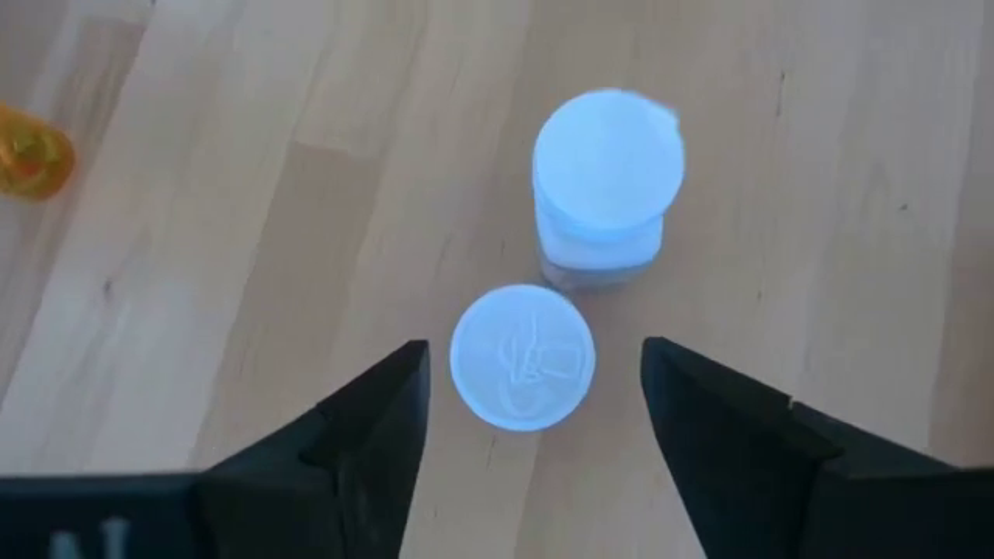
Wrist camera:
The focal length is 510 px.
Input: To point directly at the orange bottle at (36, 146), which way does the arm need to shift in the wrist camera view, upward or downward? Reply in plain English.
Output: Up.
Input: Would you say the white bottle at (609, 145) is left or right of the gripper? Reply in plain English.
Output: Should be right.
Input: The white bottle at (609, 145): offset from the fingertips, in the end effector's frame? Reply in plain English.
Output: You'd move 0.7 inches right, 1.7 inches up and 1.4 inches forward.
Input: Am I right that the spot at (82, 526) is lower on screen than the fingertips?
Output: Yes.
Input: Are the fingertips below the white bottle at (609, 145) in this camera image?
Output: Yes.
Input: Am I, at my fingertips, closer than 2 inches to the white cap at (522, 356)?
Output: yes
